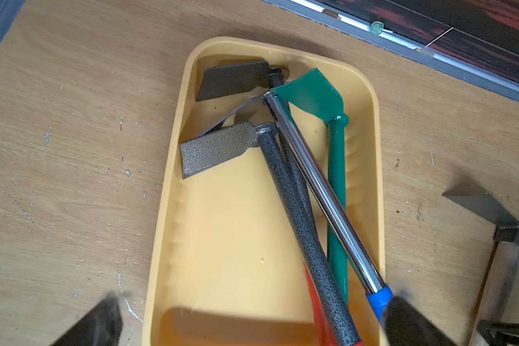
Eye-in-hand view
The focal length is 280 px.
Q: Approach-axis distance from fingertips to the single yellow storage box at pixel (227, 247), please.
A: 19.5 cm.
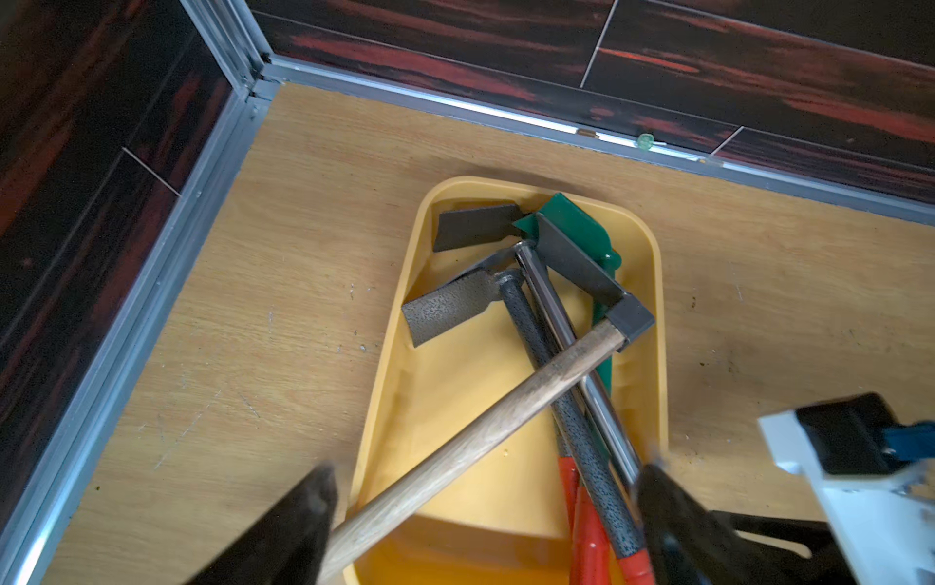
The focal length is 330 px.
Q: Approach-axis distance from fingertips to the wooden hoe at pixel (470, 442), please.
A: 9.6 cm.
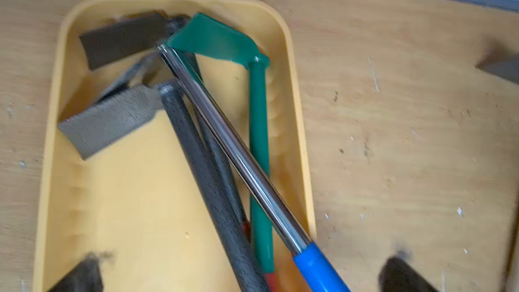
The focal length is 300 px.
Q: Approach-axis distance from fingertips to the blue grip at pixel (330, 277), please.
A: 10.5 cm.
